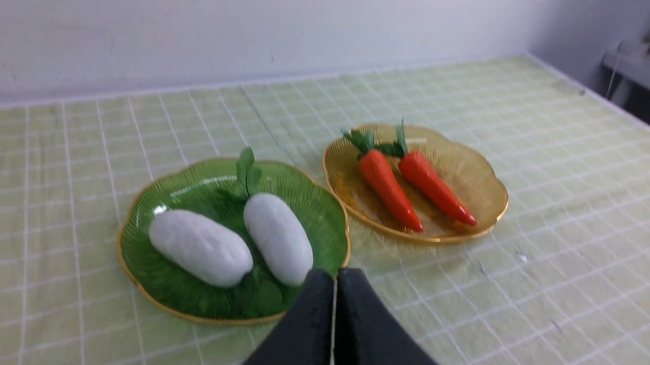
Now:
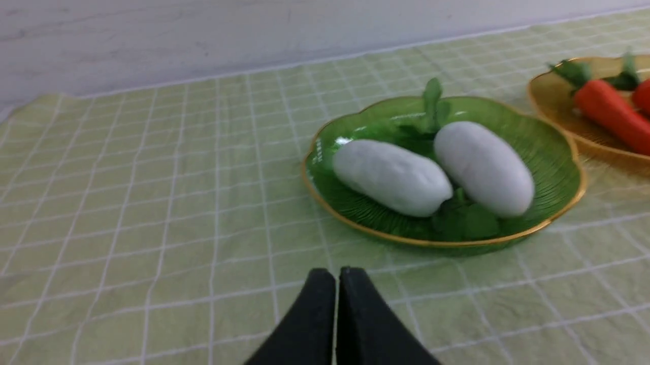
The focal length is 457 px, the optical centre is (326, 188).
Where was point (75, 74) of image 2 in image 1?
out of view
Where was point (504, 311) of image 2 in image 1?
out of view
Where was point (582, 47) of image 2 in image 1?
[376, 103]
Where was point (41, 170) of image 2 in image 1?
out of view
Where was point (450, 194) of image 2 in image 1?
[250, 268]
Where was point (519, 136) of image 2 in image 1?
[312, 203]
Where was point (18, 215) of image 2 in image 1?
out of view
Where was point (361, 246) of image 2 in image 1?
[172, 318]
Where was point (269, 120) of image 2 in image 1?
[86, 169]
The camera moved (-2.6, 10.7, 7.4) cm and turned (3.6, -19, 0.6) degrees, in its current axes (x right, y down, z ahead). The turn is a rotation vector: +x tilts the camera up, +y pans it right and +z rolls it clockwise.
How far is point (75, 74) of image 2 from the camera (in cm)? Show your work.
Same point in image 1: out of view, so can't triangulate
Depth by eye: about 71.7 cm
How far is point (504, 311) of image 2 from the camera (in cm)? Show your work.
Same point in image 1: out of view, so can't triangulate
Depth by eye: about 32.4 cm
